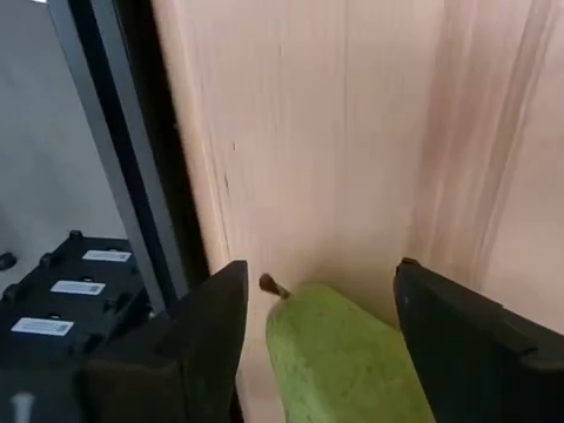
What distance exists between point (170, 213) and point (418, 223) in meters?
0.08

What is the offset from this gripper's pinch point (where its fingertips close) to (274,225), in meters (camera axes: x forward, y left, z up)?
(0.015, 0.016, 0.014)

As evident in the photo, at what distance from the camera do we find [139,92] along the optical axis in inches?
4.01

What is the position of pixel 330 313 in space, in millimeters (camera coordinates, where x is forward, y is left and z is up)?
(119, -16, -32)

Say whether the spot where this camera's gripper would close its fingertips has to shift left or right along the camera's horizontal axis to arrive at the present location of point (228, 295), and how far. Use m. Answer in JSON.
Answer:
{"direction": "left", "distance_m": 0.025}

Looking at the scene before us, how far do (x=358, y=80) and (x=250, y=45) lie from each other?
0.03 meters

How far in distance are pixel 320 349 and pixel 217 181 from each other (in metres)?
0.06

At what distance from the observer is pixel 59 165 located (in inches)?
32.62

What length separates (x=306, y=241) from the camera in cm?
12.5

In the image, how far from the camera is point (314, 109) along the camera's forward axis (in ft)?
0.33

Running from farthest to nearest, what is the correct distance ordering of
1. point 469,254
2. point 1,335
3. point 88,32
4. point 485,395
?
point 1,335, point 469,254, point 88,32, point 485,395

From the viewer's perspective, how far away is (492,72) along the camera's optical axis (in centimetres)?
8.6

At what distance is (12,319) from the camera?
29.6 cm

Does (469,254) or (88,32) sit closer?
(88,32)

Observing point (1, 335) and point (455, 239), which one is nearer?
point (455, 239)

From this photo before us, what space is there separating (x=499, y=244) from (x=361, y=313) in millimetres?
47

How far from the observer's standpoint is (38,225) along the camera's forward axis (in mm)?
943

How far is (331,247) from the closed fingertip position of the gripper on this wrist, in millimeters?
17

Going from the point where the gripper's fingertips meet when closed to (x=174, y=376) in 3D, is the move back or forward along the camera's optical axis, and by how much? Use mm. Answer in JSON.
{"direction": "back", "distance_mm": 56}

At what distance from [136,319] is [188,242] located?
0.19 metres

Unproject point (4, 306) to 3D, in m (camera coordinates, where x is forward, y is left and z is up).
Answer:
(0.305, 0.221, -0.075)

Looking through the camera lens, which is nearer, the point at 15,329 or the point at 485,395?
the point at 485,395

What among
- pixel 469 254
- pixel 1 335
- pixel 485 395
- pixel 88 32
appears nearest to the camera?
pixel 485 395

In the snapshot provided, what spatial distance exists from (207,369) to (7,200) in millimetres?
1069

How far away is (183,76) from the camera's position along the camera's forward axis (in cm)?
10.2

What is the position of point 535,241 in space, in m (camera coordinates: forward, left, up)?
(0.108, -0.075, -0.009)

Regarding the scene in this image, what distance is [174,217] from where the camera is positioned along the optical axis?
12.5 centimetres
